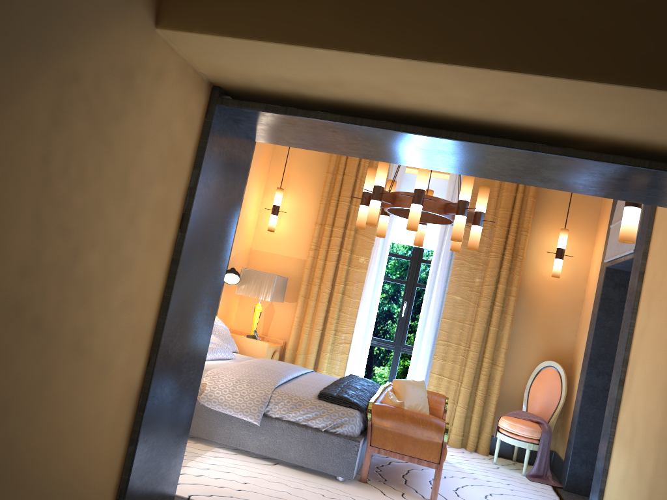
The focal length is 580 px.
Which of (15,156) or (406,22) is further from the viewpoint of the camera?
(406,22)

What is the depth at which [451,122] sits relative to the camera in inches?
101

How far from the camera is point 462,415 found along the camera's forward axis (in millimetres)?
6242

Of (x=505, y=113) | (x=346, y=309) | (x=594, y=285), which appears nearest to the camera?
(x=505, y=113)

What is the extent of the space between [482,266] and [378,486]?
2965 millimetres

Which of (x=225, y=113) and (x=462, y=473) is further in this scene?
(x=462, y=473)

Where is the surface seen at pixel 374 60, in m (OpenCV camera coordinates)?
(0.15, -0.73, 2.09)

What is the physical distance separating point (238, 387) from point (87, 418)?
2.19 metres

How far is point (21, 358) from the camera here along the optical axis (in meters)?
1.87

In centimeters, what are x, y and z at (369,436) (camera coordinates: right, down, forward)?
(27, 132, 437)

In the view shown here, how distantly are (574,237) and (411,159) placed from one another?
4.14m

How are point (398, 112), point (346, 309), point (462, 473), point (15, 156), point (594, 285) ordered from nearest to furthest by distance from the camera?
point (15, 156) → point (398, 112) → point (462, 473) → point (594, 285) → point (346, 309)

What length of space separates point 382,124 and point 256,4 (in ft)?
2.45

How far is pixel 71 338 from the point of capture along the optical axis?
2.10 meters

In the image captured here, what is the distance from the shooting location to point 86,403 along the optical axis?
2272 millimetres

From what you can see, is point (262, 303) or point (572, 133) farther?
point (262, 303)

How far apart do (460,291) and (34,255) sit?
5.21m

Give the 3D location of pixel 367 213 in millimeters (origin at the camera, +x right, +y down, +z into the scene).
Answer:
(293, -414, 4951)

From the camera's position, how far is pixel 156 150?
7.87 feet

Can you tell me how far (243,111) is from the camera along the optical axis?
9.05 ft

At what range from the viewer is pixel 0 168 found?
5.36 feet

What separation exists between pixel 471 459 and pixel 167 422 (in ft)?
12.7

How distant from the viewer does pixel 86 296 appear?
7.01 feet
